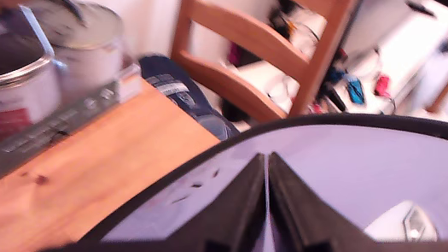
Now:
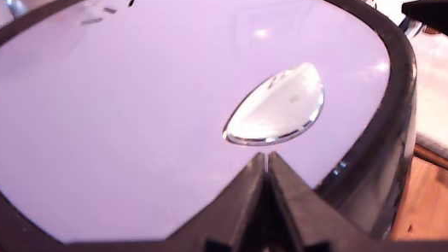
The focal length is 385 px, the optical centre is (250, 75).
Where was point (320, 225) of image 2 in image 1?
on the gripper
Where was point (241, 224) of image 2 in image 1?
on the gripper
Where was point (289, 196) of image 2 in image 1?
on the gripper
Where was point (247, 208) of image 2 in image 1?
on the gripper
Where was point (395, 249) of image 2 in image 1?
on the gripper
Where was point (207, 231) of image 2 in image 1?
on the gripper
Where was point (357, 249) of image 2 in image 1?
on the gripper
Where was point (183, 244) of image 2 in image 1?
on the gripper
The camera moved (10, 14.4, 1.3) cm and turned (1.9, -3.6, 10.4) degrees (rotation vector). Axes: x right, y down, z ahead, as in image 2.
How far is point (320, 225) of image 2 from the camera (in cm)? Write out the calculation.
Same point in image 1: it moves with the camera, so can't triangulate
Depth ≈ 8.4 cm
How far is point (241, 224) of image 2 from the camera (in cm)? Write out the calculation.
Same point in image 1: it moves with the camera, so can't triangulate
Depth ≈ 8.6 cm
